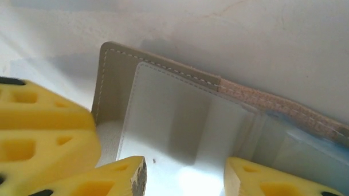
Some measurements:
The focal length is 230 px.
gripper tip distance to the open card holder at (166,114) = 1 inch
